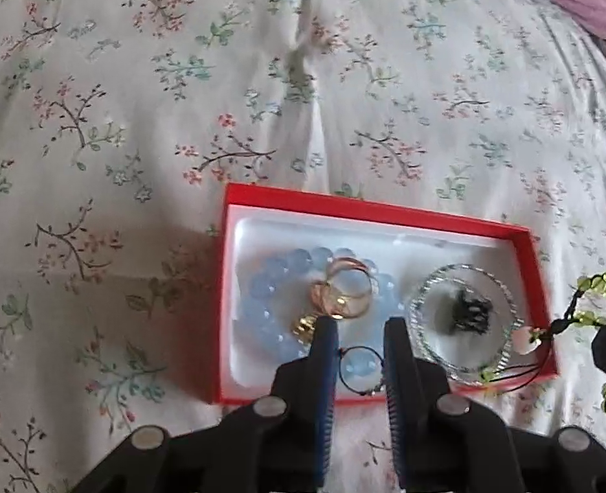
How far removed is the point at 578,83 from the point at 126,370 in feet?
1.668

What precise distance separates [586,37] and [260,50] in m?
0.510

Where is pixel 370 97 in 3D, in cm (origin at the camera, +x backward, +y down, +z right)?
(-28.3, -11.3, 4.9)

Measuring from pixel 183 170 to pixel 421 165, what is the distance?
16.2 centimetres

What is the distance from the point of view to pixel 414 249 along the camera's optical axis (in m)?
0.205

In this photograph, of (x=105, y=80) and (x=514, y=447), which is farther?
(x=105, y=80)

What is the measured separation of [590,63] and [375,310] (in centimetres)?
48.9

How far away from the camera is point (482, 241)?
0.706 feet

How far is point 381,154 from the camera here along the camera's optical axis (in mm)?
264

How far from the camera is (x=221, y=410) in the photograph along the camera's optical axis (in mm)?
179

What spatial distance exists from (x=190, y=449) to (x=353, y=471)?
14.4 centimetres

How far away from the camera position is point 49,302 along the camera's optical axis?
0.172 meters

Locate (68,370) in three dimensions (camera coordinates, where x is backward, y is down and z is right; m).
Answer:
(-0.164, 0.060, -0.116)

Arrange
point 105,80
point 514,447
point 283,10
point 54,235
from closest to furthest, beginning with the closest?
1. point 514,447
2. point 54,235
3. point 105,80
4. point 283,10

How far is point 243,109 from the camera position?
243 mm

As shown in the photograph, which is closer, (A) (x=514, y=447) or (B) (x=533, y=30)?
(A) (x=514, y=447)

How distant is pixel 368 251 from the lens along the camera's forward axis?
0.196 meters

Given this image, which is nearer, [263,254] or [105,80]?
[263,254]

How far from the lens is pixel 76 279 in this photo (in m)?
0.178

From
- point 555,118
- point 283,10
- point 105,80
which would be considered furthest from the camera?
point 555,118

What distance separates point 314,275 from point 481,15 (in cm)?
33.8

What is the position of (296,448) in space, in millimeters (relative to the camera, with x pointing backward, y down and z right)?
(-73, 41, -2)

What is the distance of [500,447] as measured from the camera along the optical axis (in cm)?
6.1
